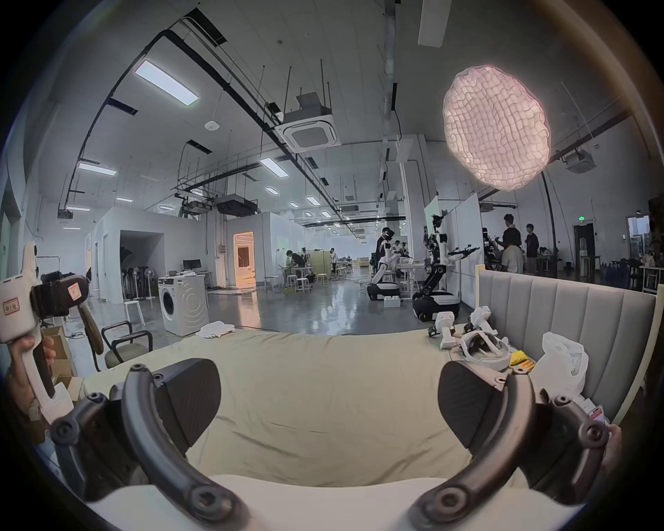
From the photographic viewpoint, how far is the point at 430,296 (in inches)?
99.59

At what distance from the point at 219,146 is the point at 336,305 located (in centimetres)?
631.6

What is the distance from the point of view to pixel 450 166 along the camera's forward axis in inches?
233.54

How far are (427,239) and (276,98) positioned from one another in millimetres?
4872

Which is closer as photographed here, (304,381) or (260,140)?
(304,381)

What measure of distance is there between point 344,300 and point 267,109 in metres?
5.313

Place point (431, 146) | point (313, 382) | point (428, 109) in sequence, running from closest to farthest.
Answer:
point (313, 382), point (428, 109), point (431, 146)

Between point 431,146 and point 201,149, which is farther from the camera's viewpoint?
point 431,146

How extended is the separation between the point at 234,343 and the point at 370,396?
0.872m

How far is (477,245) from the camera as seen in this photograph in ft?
7.645

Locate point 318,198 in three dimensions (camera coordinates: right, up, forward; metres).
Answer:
(-0.573, 2.794, 7.820)

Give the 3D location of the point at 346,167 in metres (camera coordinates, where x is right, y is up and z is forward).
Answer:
(0.579, 4.110, 7.557)

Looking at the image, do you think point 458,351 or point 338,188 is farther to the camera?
point 338,188

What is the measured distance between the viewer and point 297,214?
801.9cm

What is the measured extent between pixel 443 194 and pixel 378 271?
460.8cm

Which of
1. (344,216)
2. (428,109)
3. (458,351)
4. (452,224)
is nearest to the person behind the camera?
(458,351)

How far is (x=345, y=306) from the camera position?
3965 millimetres

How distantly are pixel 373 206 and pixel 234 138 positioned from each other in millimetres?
5824

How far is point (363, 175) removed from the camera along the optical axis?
25.198ft

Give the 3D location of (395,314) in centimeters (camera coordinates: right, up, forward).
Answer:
(104.1, -80.7, 308.0)

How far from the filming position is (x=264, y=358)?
0.885 meters

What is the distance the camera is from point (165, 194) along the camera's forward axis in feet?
19.052

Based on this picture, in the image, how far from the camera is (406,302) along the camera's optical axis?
12.338 ft
